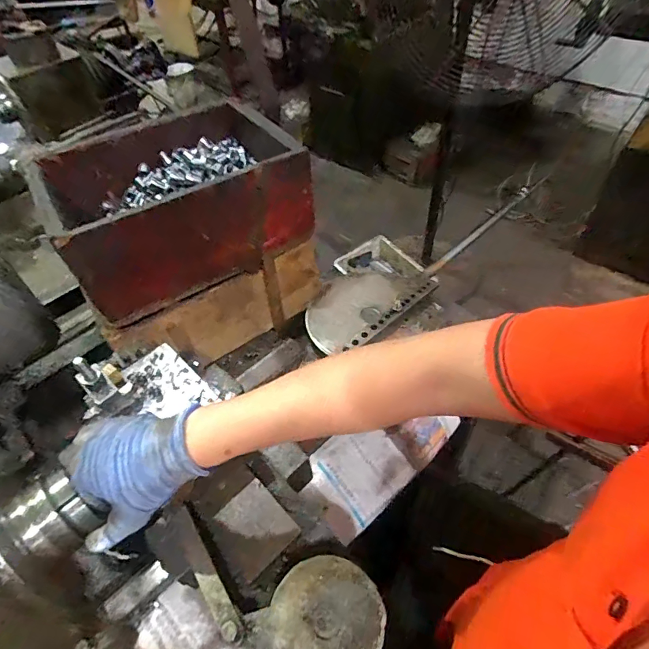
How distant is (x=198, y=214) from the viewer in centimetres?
58.4

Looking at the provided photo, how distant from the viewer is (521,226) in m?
2.083

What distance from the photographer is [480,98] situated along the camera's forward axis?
224.2 centimetres

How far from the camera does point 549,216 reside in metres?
2.048

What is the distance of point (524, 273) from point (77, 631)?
2.089 meters

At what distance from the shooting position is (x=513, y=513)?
23.49 inches

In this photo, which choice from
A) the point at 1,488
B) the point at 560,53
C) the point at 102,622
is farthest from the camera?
the point at 560,53

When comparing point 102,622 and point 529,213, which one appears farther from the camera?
point 529,213

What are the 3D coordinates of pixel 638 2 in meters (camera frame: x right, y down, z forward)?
(1.129, -1.159, 1.572)

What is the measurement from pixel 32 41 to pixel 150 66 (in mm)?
292

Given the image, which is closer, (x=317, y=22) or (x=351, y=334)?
(x=351, y=334)

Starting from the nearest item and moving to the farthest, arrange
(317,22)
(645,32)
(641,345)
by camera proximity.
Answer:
(641,345), (645,32), (317,22)

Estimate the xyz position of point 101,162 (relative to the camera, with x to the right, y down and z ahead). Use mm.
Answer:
(-361, -261, 700)

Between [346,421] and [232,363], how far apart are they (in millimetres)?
451

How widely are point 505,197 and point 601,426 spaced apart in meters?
2.592

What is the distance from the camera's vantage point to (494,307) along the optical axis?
1.971 m

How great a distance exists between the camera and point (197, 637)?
506mm

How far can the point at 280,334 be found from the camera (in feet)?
2.695

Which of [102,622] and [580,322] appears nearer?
[580,322]

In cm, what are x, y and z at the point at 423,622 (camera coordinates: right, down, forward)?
(12.4, 37.4, 54.2)

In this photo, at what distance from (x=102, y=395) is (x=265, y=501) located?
0.209m

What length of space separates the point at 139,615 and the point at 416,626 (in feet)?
1.082

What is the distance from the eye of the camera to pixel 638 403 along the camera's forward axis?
0.249 metres
